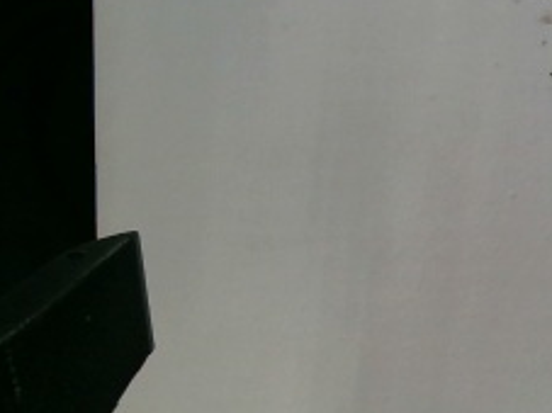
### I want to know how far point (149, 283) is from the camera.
Estimated at 9.0 in.

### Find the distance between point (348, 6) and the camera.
The camera is 8.3 in from point (348, 6).

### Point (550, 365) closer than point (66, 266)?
nope

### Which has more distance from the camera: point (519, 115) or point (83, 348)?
Point (519, 115) sits farther back.

